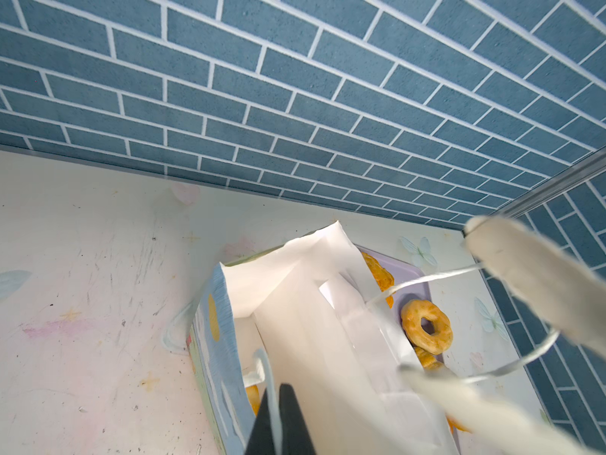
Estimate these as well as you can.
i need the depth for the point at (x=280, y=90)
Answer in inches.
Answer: 15.8 inches
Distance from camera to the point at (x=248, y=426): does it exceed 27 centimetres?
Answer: Nope
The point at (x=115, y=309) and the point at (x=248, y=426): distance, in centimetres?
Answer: 32.3 centimetres
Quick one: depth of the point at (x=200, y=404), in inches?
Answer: 12.6 inches
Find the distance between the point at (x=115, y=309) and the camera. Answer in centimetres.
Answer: 33.4 centimetres
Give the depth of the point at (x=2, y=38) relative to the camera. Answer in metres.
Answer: 0.295 metres
